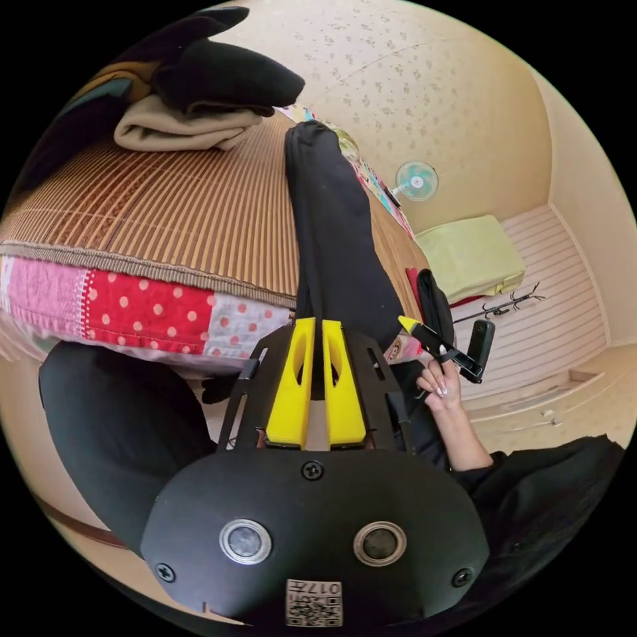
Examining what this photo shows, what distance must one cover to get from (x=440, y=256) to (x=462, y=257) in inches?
12.65

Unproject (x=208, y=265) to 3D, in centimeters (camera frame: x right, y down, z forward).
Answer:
(-11.8, -6.2, 16.7)

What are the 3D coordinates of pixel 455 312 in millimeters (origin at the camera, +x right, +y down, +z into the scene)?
(2101, -205, 2507)

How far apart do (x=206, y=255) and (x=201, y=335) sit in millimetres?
84

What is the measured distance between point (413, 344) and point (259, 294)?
1.752ft

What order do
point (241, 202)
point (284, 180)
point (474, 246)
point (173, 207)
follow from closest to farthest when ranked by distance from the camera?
point (173, 207), point (241, 202), point (284, 180), point (474, 246)

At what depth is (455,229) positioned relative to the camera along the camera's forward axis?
2115mm

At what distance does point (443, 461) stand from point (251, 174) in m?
0.820

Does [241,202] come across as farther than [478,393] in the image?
No

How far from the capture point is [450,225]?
7.093 feet

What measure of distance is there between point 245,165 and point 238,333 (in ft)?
1.029

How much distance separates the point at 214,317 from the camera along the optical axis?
172 mm

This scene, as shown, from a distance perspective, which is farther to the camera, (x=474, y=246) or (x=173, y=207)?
(x=474, y=246)

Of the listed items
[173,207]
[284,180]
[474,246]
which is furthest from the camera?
[474,246]

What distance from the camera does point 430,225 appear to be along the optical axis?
2.279 m

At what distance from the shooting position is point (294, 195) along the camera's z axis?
304mm

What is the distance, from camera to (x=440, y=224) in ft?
7.348

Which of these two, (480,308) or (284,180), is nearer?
(284,180)

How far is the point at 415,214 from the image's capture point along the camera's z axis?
6.937ft

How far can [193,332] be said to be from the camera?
0.530 feet

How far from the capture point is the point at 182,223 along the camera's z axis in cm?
15.4

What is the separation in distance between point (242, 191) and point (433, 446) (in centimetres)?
74.5

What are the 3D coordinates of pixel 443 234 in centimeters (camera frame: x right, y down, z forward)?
(179.1, -133.6, 222.6)
